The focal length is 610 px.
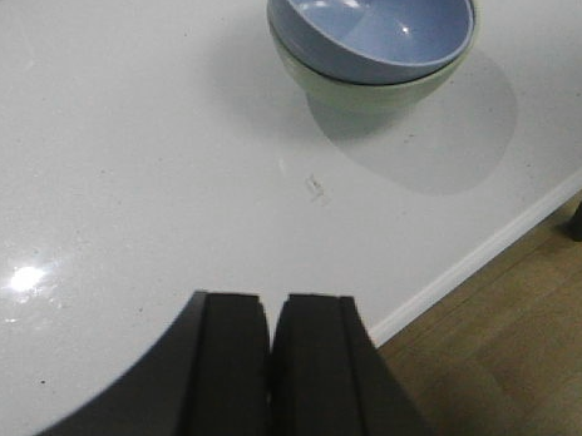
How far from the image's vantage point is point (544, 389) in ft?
3.664

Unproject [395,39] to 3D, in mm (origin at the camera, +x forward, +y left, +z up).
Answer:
(430, -73, 125)

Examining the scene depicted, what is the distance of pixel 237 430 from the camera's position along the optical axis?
3.12 inches

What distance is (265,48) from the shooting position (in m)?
0.450

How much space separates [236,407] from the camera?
0.084m

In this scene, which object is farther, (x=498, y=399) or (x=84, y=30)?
(x=498, y=399)

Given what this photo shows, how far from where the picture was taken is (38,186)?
394 millimetres

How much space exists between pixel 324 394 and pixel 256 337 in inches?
0.73

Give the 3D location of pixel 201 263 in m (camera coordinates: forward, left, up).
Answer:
(0.368, 0.054, -0.027)

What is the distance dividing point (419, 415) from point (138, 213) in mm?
322

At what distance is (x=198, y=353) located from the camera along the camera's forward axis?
0.094 metres

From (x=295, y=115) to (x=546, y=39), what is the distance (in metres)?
0.195

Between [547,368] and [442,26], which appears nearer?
[442,26]

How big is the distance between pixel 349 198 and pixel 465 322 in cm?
86.3

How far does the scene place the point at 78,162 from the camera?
0.403 m

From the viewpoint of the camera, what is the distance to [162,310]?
1.163 feet

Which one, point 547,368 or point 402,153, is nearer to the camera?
point 402,153

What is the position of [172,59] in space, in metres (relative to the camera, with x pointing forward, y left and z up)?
(0.445, 0.087, 0.116)

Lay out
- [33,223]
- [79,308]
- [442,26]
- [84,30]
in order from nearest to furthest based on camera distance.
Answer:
1. [79,308]
2. [33,223]
3. [442,26]
4. [84,30]

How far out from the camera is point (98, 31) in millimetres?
460

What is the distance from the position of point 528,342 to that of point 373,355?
1157mm

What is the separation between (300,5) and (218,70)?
74 millimetres

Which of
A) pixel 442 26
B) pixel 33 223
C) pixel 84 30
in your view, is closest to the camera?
pixel 33 223
